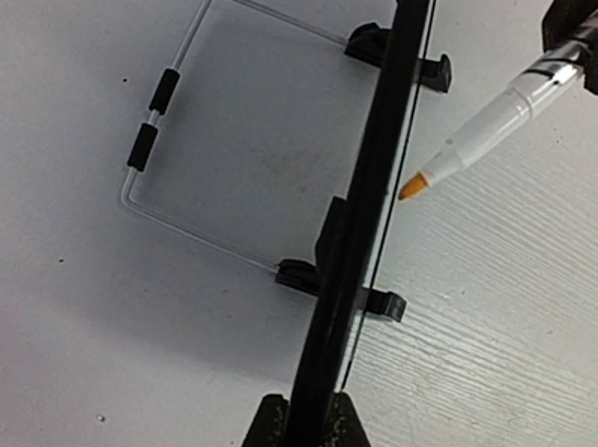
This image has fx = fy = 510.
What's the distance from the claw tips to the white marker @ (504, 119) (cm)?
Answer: 7.3 cm
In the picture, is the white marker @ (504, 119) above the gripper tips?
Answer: yes
